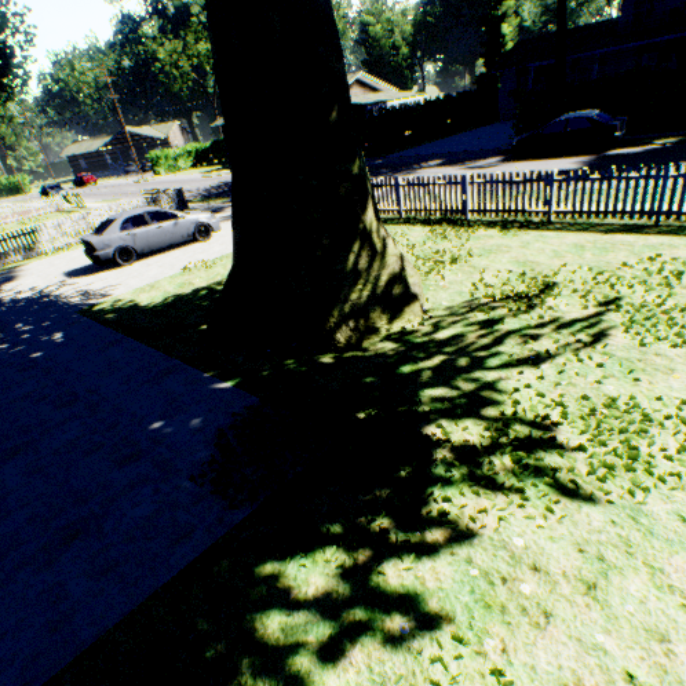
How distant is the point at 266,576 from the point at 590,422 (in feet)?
12.6

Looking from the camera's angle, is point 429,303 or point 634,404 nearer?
point 634,404

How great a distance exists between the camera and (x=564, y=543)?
3741 millimetres

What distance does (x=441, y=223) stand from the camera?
14.0 meters

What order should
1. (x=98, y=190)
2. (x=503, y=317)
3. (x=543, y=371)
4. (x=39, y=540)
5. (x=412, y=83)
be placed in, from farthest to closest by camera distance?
(x=412, y=83) > (x=98, y=190) > (x=503, y=317) > (x=543, y=371) > (x=39, y=540)

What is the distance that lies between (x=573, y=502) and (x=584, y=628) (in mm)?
1227

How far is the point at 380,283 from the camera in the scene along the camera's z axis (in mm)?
7750

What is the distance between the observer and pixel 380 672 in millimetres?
3049

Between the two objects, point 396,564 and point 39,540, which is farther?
point 39,540

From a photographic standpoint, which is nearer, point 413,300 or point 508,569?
point 508,569

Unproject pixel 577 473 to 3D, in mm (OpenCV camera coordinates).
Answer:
(2337, 1304, 4324)

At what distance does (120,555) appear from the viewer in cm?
436

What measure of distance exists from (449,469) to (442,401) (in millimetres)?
1316

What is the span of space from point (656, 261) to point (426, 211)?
24.6ft

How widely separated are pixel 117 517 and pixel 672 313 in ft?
26.5

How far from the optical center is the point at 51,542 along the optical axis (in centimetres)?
467

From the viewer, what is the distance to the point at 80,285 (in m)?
14.5

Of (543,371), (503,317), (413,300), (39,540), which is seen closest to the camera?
(39,540)

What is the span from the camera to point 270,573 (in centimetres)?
391

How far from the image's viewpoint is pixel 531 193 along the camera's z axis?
41.0ft

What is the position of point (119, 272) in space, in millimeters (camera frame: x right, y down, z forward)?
(-7708, -2402, 15320)

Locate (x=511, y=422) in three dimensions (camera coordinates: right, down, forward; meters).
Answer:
(2.00, 0.95, 5.19)

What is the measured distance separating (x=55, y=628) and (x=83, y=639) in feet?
1.14
